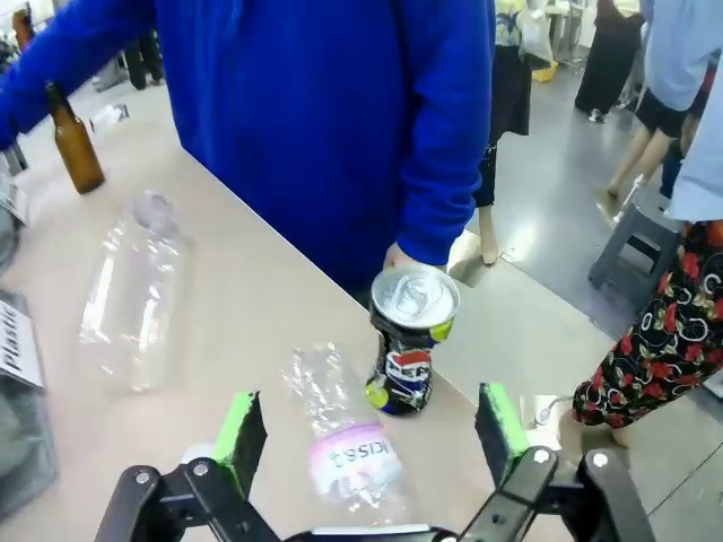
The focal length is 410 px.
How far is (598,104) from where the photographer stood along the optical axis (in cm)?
272.9

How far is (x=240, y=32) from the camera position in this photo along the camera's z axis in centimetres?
39.4

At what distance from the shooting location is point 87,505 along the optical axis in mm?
229

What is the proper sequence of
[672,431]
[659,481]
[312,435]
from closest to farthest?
[312,435]
[659,481]
[672,431]

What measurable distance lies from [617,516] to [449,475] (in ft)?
0.694

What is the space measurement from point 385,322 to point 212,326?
0.196 metres

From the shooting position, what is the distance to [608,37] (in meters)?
2.302

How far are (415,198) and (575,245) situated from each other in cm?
155.3

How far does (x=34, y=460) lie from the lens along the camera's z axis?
23.4 centimetres

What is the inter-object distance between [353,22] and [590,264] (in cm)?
165.3

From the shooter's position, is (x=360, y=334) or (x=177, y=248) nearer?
(x=360, y=334)

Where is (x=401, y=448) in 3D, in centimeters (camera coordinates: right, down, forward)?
(2.9, 12.1, 27.6)

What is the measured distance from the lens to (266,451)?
274 mm

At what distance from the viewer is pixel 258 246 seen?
0.431 meters

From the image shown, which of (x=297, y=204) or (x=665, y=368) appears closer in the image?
(x=297, y=204)

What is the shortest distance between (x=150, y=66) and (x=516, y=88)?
3.951 m

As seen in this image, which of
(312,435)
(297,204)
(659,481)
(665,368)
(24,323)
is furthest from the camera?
(659,481)

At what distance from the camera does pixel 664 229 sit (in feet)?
4.019

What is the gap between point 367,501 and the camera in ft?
0.768

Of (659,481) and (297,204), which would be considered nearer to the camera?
(297,204)

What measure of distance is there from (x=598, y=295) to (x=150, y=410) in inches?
66.23

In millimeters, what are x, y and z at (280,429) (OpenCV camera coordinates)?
(-61, 112, 287)

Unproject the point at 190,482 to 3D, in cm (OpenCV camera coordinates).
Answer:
(-4.3, 5.1, 8.7)
